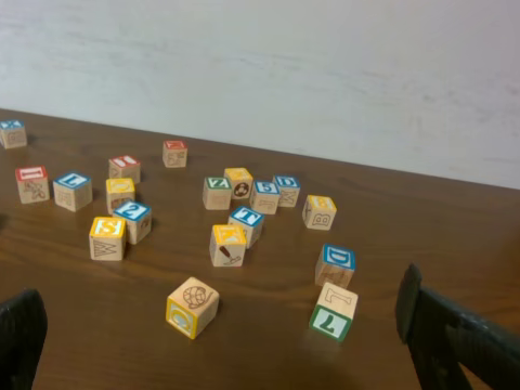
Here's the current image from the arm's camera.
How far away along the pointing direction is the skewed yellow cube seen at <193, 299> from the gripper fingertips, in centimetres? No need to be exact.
14
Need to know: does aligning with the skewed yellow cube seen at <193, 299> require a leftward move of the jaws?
yes
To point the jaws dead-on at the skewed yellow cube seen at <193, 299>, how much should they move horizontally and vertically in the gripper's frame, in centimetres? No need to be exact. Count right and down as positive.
-2, 12
